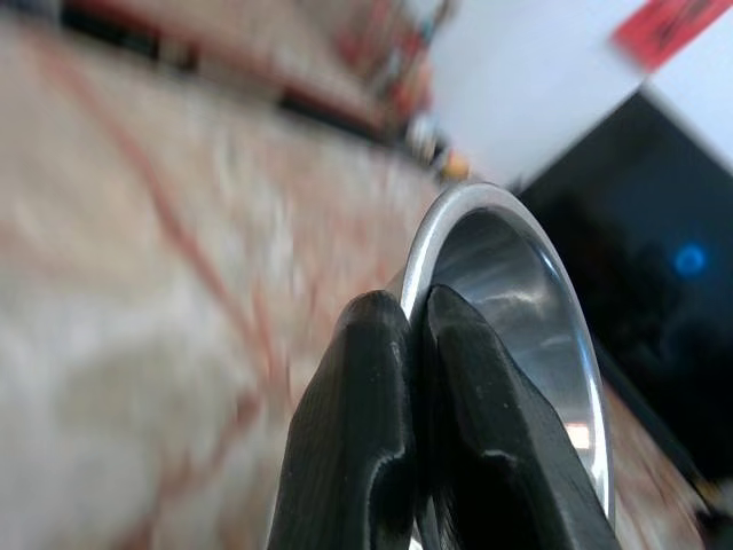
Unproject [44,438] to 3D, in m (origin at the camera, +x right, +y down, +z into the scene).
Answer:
(-0.126, 0.063, 0.179)

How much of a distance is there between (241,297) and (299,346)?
2.09 inches

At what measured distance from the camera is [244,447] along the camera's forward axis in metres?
0.238

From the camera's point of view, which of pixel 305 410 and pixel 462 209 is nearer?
pixel 305 410

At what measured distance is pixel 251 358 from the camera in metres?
0.286

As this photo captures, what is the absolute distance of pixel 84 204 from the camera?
27.8cm

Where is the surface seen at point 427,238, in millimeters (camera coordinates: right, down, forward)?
(13, -8, 102)

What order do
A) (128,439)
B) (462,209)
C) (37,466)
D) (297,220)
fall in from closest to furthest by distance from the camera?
(462,209), (37,466), (128,439), (297,220)

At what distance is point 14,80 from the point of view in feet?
1.018

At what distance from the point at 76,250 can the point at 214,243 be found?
101 millimetres

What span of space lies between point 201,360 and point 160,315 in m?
0.034

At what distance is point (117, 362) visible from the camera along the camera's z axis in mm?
222

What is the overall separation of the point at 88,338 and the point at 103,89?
253 millimetres

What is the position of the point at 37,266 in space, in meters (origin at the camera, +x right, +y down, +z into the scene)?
(-0.165, -0.005, 0.228)

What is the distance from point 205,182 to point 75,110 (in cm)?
10.2

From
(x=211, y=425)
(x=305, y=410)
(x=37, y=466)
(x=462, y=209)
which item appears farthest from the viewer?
(x=211, y=425)

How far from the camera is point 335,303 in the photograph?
0.398 meters

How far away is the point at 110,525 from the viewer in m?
0.175

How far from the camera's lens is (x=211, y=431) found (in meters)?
0.232

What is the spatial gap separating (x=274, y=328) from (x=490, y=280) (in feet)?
0.624

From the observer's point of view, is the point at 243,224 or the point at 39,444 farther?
the point at 243,224

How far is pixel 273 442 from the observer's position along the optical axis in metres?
0.252

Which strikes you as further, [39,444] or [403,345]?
[39,444]
